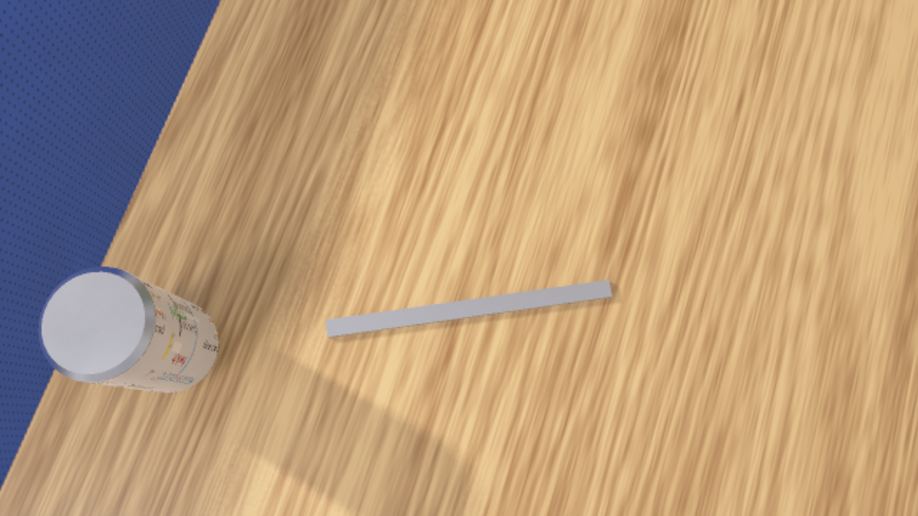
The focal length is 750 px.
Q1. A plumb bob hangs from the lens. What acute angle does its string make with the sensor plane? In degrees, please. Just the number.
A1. 77

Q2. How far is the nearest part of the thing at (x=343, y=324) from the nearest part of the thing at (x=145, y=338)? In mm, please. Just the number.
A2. 77

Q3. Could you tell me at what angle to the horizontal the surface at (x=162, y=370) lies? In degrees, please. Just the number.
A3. 90

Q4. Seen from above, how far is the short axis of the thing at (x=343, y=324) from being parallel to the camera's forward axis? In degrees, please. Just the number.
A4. 8

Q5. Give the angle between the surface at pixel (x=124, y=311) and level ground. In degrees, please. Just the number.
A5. 0

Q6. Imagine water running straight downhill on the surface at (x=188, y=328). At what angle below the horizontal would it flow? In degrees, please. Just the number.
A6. 90

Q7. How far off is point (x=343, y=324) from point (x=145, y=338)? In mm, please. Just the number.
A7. 150

